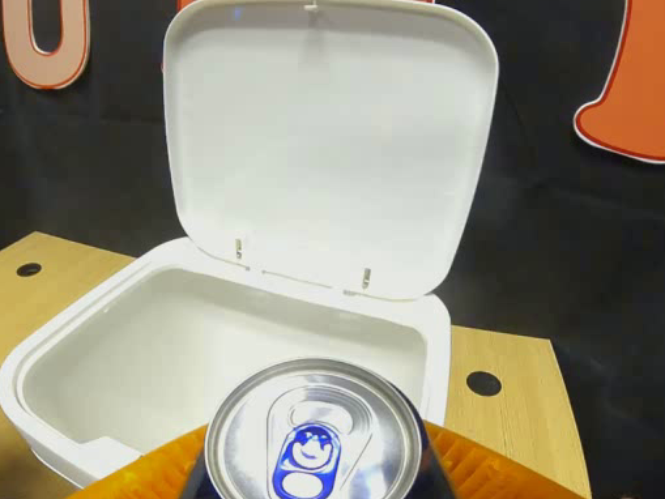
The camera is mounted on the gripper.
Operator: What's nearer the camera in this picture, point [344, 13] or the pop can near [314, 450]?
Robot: pop can near [314, 450]
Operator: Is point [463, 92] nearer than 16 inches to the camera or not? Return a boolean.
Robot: True
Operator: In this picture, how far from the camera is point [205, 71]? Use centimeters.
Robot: 22.4
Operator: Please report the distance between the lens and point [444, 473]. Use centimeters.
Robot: 10.3
